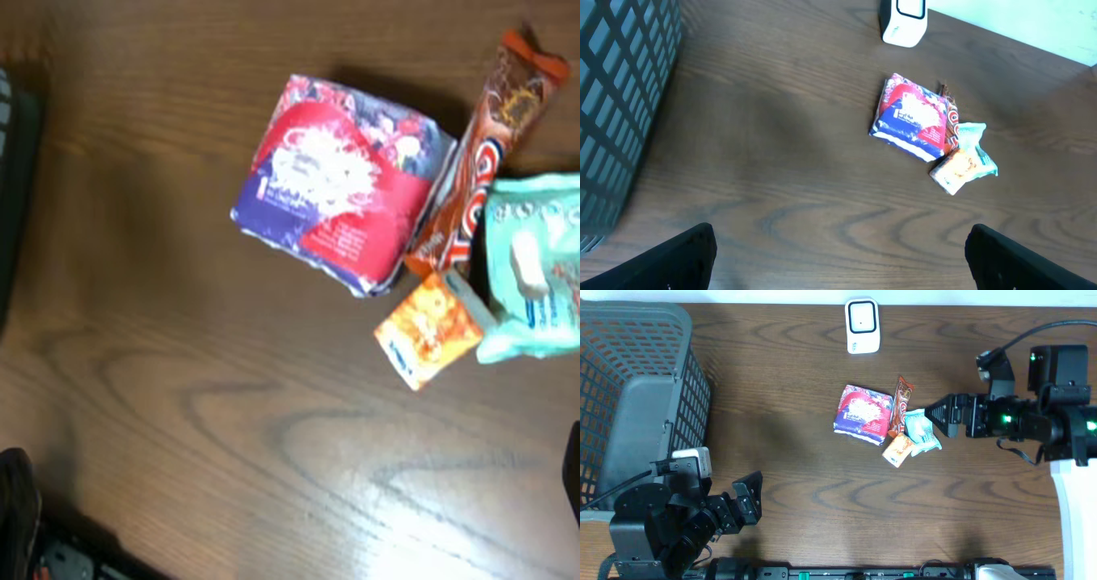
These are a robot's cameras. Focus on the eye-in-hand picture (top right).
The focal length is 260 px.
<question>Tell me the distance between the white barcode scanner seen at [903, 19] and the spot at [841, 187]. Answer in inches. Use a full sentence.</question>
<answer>The distance of the white barcode scanner seen at [903, 19] from the spot at [841, 187] is about 14.3 in.</answer>
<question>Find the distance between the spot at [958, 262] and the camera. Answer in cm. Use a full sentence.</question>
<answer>The estimated depth of the spot at [958, 262] from the camera is 45.5 cm.</answer>
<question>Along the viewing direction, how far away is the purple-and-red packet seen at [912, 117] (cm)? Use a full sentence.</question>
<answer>The purple-and-red packet seen at [912, 117] is at a depth of 45.1 cm.</answer>
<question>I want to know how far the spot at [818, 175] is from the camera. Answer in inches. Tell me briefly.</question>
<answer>The depth of the spot at [818, 175] is 16.7 in.</answer>
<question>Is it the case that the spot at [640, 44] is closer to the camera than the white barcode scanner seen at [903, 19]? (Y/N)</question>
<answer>Y</answer>
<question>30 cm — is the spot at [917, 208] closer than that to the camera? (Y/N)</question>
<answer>N</answer>
